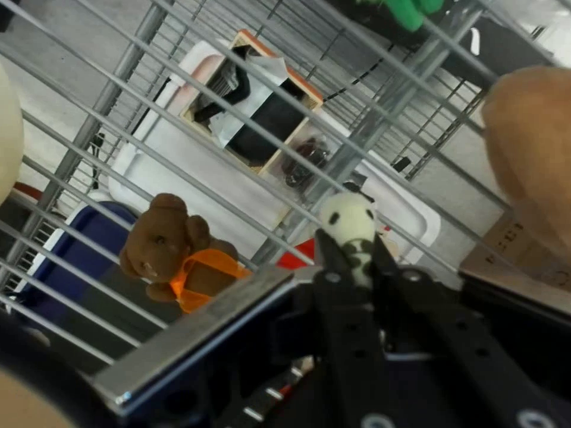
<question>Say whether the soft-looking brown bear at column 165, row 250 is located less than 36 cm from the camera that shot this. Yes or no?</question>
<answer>Yes.</answer>
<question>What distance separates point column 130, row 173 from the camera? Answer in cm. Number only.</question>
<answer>64</answer>
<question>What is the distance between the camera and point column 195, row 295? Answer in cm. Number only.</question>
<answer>20</answer>
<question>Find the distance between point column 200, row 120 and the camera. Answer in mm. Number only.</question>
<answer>568</answer>
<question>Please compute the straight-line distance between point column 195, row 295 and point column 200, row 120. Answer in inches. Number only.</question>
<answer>16</answer>
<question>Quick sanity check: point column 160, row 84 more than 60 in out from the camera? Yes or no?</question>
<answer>No.</answer>
